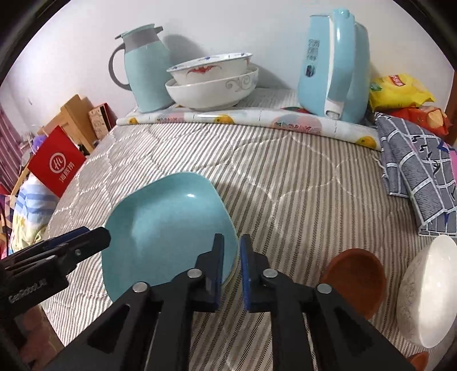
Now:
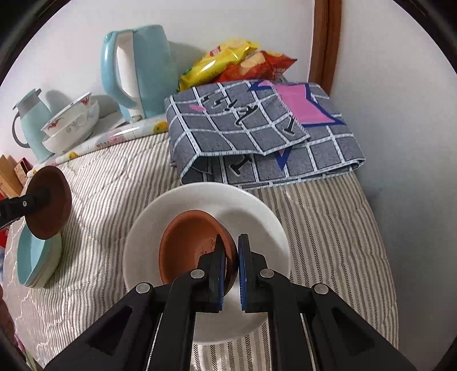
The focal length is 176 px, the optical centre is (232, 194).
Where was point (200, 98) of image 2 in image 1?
[411, 136]
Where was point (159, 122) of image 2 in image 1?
[365, 135]
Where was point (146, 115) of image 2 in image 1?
[342, 116]
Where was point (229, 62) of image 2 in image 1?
[414, 102]
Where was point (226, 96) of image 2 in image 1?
[426, 145]
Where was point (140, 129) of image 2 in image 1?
[343, 132]
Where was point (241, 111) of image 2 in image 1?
[433, 165]
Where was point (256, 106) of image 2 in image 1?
[440, 164]
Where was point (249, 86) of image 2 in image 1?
[438, 143]
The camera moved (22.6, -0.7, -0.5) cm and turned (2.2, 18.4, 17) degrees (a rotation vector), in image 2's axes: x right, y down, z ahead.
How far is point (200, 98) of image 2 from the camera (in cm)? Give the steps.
In image 1: (411, 136)
Lens distortion: too large to triangulate
Depth ≈ 23.3 cm
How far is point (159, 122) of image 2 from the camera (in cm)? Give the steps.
In image 1: (365, 135)
Lens distortion: too large to triangulate
Depth ≈ 26.6 cm
